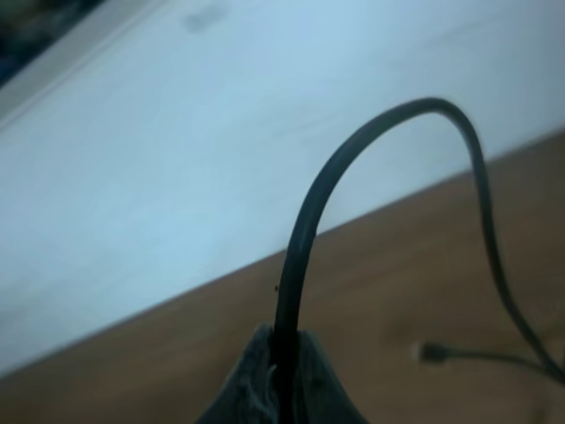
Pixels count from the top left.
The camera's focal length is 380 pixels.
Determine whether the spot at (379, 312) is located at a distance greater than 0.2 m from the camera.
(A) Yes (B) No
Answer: A
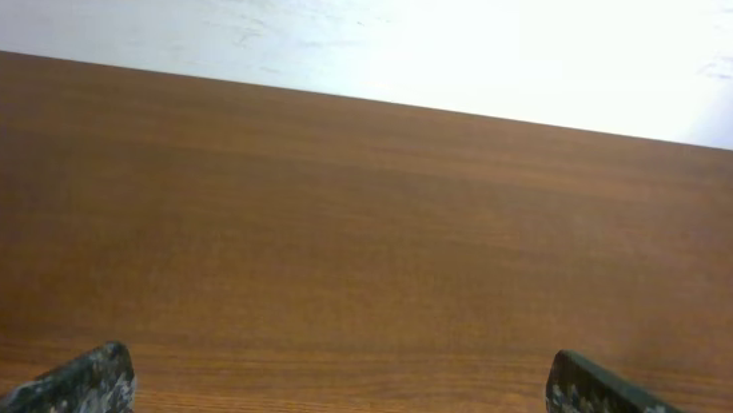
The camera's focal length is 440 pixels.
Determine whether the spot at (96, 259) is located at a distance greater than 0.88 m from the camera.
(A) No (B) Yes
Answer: A
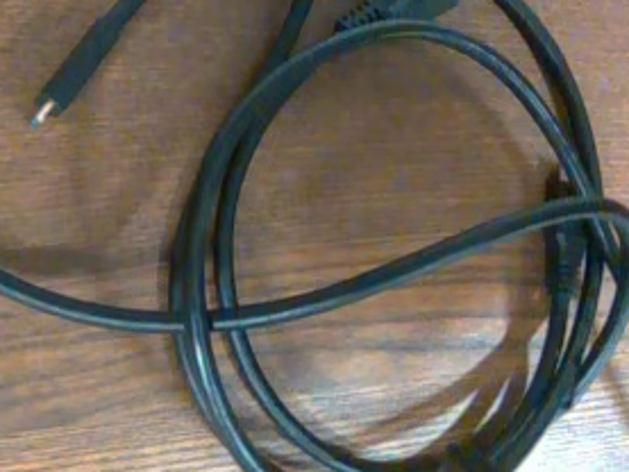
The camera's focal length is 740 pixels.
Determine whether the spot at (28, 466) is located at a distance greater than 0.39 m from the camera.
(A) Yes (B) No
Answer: B
